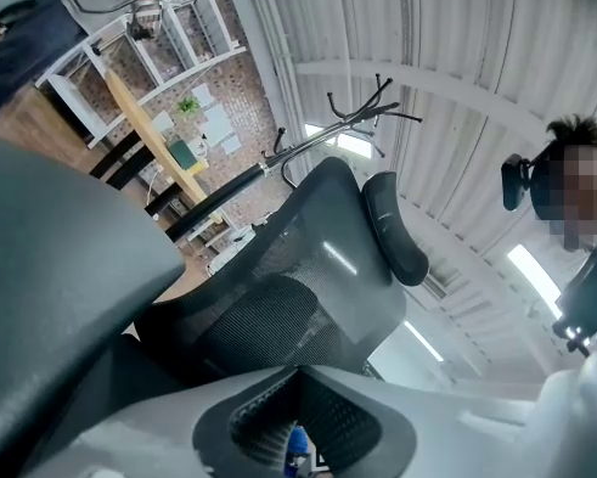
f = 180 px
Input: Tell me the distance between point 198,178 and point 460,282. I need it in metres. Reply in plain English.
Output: Roughly 4.291 m in a straight line.
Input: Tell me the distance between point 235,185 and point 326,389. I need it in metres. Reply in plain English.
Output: Roughly 0.585 m in a straight line.
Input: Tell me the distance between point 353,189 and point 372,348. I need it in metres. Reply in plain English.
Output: Roughly 0.429 m in a straight line.
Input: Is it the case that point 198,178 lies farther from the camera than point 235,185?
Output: yep
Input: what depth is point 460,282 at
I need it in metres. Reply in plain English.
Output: Estimated at 2.160 m.
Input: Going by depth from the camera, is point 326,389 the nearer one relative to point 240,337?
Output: yep
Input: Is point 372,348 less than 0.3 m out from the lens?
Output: nope
